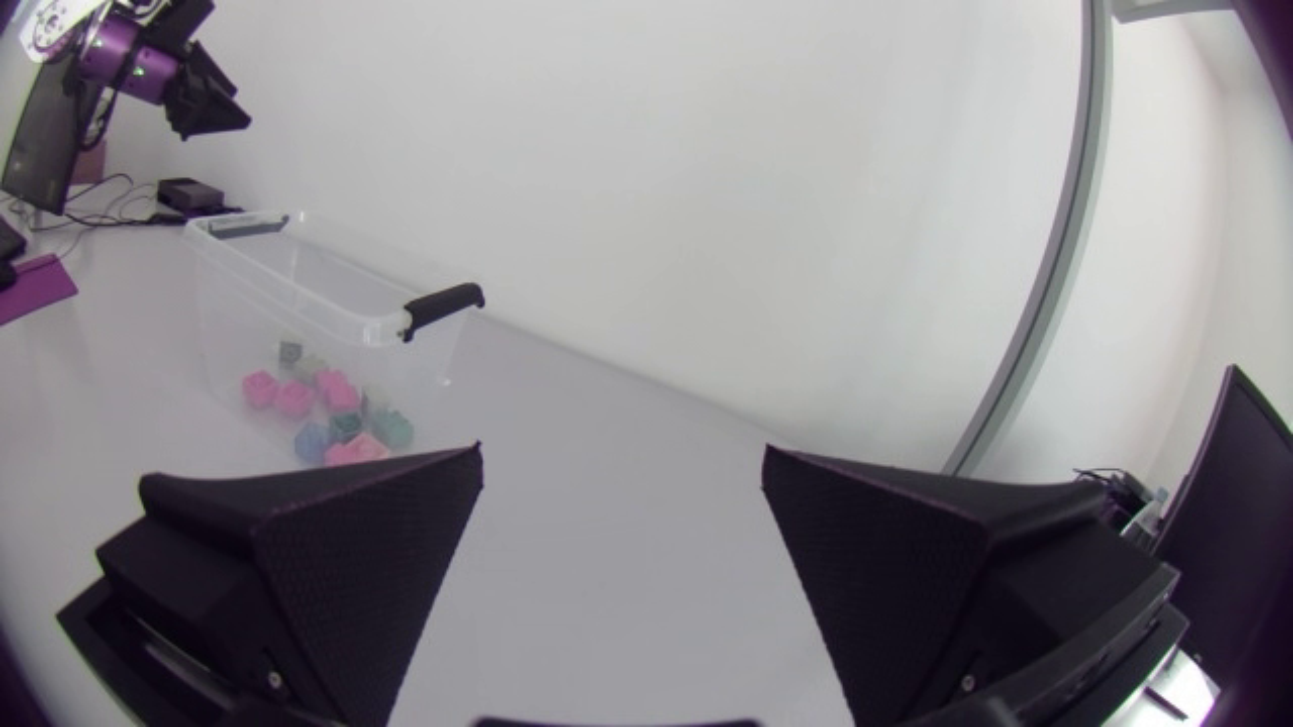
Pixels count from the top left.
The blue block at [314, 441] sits 12.6 in from the camera.
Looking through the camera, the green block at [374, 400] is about 12.0 in away.
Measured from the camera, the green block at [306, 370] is 10.9 in away.
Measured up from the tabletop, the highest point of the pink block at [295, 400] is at 3.3 in.
